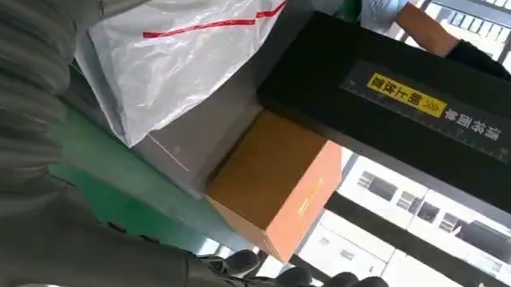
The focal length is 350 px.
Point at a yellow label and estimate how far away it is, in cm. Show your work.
Pixel: (380, 83)
Edge pixels: (370, 79), (443, 111)
Apparent size = sqrt((443 - 370)^2 + (111 - 79)^2) = 80 px
Real size ≈ 9.4 cm
Depth = focal length * real size / apparent size = 350 * 9.4 / 80 = 41.1 cm
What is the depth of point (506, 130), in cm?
38.4
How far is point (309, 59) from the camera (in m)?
0.452
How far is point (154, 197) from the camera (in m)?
0.411
